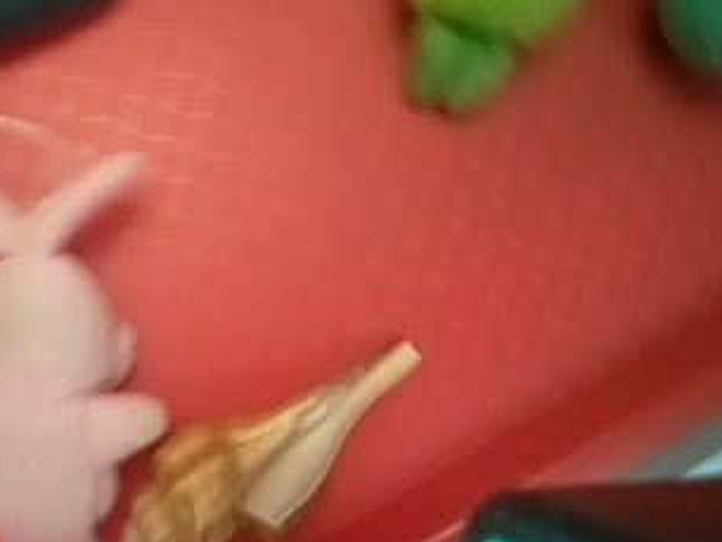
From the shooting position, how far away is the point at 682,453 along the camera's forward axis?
0.219 m

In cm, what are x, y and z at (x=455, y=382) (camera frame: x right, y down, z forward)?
(2.4, 2.8, 20.7)

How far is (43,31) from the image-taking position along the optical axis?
0.621 ft

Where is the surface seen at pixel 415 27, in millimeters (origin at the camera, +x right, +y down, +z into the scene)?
(13, -59, 201)

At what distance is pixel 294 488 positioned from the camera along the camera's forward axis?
0.169 m

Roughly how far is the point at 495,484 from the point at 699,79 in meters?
0.122

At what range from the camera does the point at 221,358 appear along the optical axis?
193 millimetres

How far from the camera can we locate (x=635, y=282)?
0.727 ft

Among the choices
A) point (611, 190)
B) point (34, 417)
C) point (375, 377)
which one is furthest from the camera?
point (611, 190)

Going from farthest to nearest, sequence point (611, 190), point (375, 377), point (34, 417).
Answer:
point (611, 190) > point (375, 377) > point (34, 417)

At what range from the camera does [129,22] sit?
0.195 m

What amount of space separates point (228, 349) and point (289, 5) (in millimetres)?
89

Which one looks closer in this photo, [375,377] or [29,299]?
[29,299]

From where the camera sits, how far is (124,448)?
6.24 inches

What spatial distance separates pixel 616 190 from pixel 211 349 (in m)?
0.114

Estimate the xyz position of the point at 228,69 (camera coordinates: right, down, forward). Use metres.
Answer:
(-0.033, -0.051, 0.200)

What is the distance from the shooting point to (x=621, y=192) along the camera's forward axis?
22.3 centimetres

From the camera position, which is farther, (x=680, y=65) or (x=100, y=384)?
(x=680, y=65)

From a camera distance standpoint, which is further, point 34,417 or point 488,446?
point 488,446

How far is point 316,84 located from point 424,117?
29 millimetres

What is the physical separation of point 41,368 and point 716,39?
175mm

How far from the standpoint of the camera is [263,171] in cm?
20.0

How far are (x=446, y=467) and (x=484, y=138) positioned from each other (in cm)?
8.5
